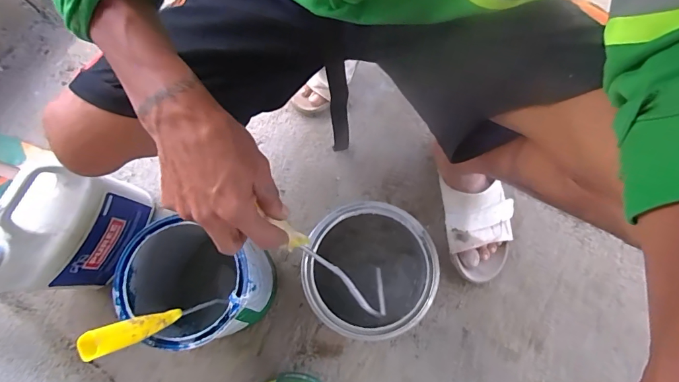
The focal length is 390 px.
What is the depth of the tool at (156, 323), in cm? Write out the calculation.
Opposite edges: (79, 357), (225, 299)
Physical size parallel to the image plane ≈ 19.3 cm
Size in pixels = √((225 − 79)² + (357 − 299)²) = 157 px
Distance from the camera = focal length × physical size ÷ size in pixels = 390 × 19.3 ÷ 157 = 47.9 cm
